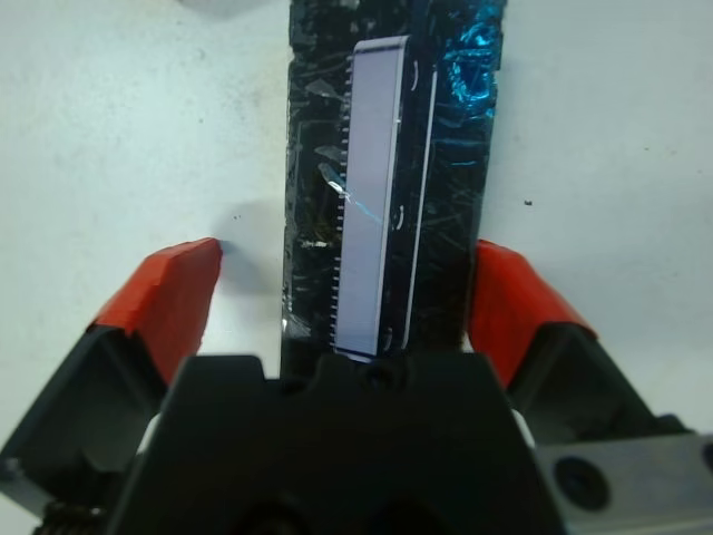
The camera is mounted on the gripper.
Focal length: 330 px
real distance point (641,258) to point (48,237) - 22 centimetres
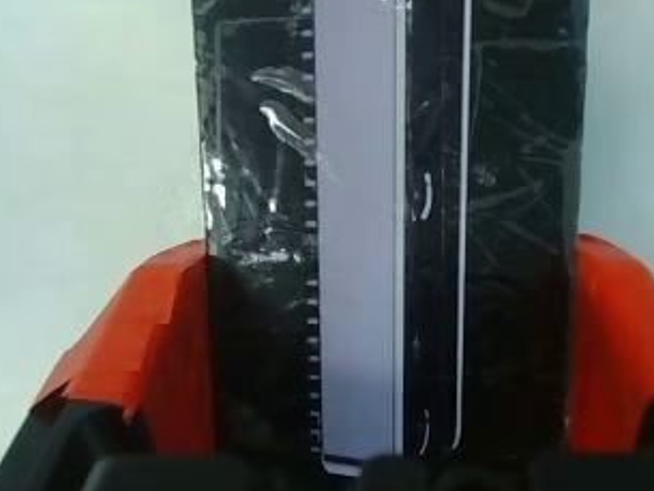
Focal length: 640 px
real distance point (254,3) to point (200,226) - 6 centimetres
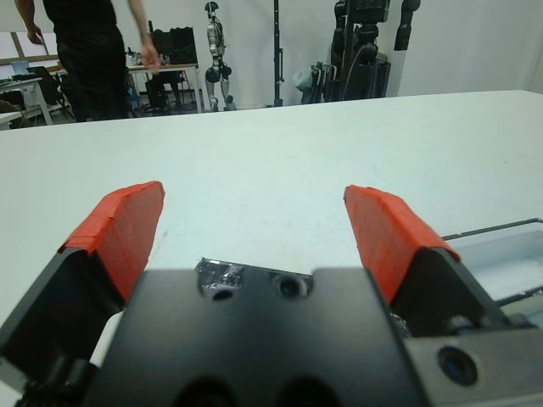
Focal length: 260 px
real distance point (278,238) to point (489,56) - 229 centimetres
